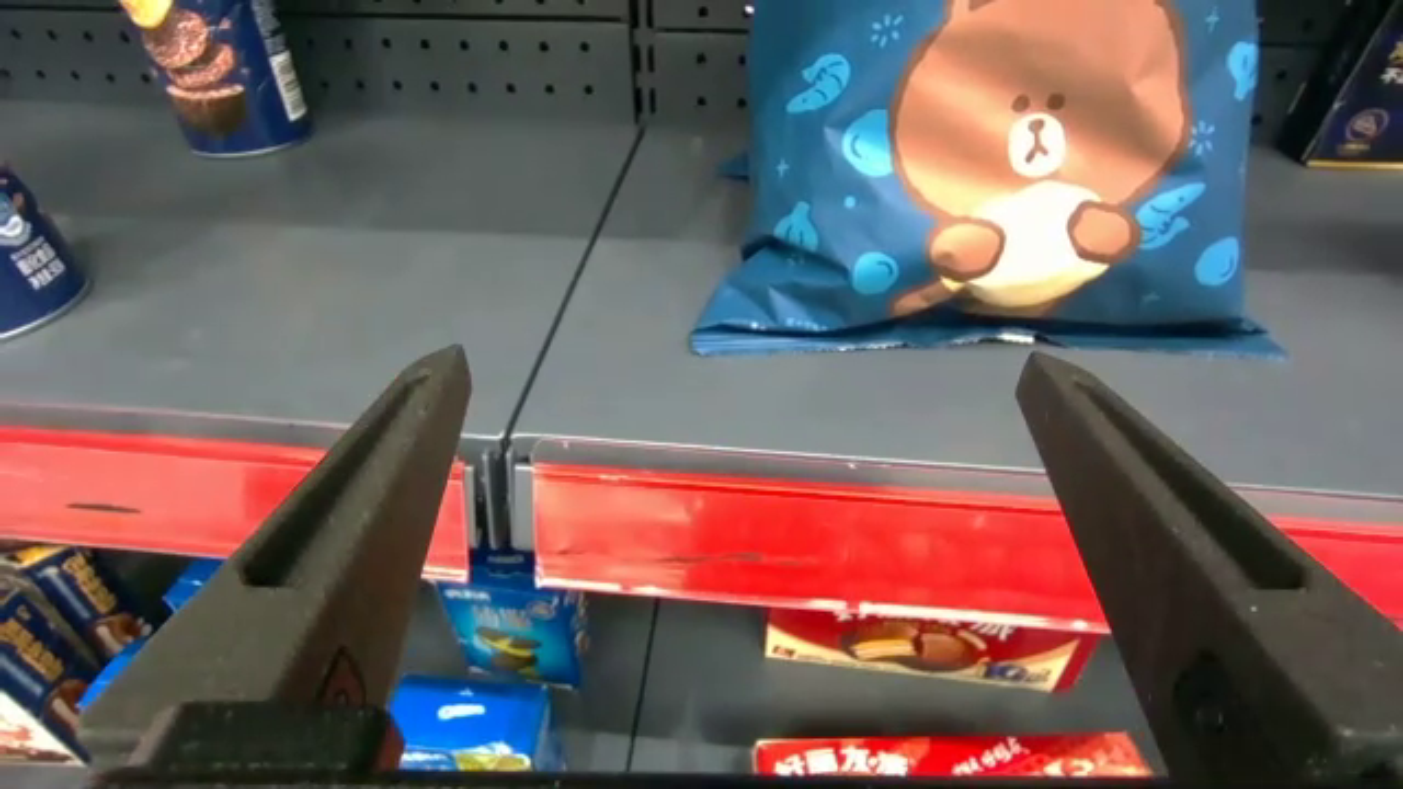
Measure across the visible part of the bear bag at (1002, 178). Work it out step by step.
Real size ≈ 15.7 cm
Endpoints: (753, 178), (1244, 178)
Size in the image = 1244 - 753 = 491 px
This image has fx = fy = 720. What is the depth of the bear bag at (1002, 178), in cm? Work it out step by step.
Depth = focal length * real size / size in the image = 720 * 15.7 / 491 = 23.0 cm
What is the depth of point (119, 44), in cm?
43.7
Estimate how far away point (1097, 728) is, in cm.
56.4
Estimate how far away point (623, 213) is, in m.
0.347
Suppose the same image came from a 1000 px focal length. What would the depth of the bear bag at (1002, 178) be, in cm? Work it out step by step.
Depth = focal length * real size / size in the image = 1000 * 15.7 / 491 = 32.0 cm
